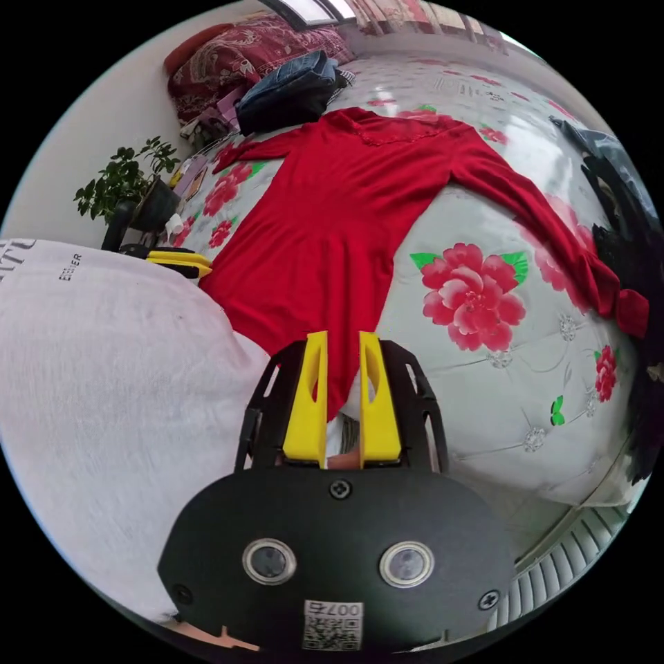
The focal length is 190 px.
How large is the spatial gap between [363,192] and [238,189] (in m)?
0.380

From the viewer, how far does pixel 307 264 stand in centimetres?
27.2

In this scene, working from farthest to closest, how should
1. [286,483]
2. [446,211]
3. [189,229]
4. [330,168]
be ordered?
[189,229] > [330,168] > [446,211] > [286,483]

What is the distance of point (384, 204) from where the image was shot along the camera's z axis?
0.789ft

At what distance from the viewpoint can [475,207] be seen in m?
0.195

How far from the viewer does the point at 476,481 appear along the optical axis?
0.168m

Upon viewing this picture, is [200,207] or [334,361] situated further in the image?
[200,207]

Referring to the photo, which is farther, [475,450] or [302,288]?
[302,288]

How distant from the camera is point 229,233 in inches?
14.81

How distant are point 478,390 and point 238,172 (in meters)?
0.754

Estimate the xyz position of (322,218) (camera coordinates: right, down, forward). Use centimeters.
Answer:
(-1.1, -18.9, 27.6)

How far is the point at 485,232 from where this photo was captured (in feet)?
0.623

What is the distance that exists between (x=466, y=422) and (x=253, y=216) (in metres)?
0.492

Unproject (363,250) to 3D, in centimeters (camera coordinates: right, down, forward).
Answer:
(4.6, -11.6, 24.4)

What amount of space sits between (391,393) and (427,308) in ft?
0.566

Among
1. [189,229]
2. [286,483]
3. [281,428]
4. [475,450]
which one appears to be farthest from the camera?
[189,229]

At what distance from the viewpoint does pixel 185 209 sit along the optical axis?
0.544 metres

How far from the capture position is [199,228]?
450mm

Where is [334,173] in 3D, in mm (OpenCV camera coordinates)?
(9, -296, 279)

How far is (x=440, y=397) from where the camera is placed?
0.630ft

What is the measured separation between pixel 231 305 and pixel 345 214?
0.241 m

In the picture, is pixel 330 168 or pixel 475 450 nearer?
pixel 475 450

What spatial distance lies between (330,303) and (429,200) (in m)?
0.213
